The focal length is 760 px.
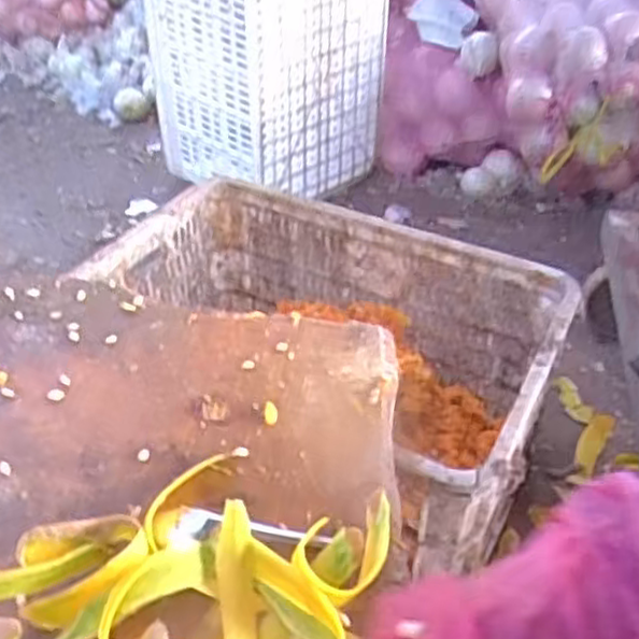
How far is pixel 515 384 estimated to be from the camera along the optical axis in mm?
1005

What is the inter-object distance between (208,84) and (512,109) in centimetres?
56.7

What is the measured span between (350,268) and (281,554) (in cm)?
54.6

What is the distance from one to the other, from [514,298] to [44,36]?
1764mm

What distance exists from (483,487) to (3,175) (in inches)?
52.82

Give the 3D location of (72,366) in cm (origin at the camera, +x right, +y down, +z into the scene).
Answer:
(-22.7, 4.3, 70.3)

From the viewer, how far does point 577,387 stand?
3.695ft

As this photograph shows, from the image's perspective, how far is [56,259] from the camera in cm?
138.5

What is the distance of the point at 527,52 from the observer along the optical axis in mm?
1313

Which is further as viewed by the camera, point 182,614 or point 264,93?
point 264,93

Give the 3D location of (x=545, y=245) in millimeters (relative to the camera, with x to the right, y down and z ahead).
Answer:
(411, -133, 1386)

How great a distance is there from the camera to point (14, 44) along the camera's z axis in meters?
2.127

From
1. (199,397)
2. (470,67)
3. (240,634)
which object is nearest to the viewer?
(240,634)

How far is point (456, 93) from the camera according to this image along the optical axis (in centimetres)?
153.0

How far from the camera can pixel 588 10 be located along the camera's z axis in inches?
53.27

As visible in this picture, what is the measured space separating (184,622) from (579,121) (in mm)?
1112

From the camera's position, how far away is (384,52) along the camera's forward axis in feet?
5.321

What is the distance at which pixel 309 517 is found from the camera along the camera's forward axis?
591 millimetres

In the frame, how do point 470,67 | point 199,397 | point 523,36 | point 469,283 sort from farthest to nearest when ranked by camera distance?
point 470,67, point 523,36, point 469,283, point 199,397

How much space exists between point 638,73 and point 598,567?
119.1 cm

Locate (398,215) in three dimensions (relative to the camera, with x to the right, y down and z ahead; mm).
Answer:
(158, -208, 1536)

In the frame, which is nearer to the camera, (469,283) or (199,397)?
(199,397)

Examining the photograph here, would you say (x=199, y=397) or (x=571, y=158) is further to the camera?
(x=571, y=158)
